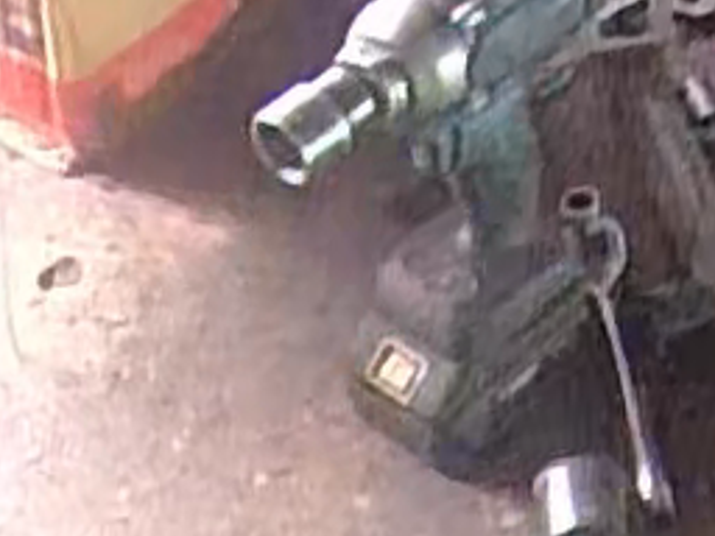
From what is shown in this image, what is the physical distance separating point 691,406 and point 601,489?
77mm

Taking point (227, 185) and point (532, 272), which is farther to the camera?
point (227, 185)

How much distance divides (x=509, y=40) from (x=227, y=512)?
0.269m

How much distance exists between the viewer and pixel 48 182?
1051mm

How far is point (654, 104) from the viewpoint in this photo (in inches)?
40.15

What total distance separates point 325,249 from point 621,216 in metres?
0.170

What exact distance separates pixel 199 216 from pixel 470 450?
248mm

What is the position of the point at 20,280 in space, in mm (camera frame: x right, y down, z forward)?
(-186, 7, 963)

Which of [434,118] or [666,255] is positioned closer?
[434,118]

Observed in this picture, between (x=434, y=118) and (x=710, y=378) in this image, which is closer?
(x=434, y=118)

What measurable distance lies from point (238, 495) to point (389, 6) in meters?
0.267

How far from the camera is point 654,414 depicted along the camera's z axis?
866mm

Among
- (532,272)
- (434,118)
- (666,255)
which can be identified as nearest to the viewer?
(434,118)

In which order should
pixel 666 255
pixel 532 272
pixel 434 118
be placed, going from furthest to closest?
pixel 666 255, pixel 532 272, pixel 434 118

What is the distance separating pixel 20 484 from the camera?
895 millimetres

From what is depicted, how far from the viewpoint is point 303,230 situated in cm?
101.0

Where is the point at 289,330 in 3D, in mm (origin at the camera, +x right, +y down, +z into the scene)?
(-39, 36, 980)

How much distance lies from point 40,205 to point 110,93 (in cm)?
8.2

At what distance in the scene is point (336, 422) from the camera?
0.888m

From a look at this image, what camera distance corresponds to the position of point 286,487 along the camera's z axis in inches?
34.04

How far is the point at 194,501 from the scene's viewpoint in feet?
2.841

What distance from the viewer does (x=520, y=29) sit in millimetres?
775

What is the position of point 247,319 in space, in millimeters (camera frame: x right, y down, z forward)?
(-62, 29, 975)
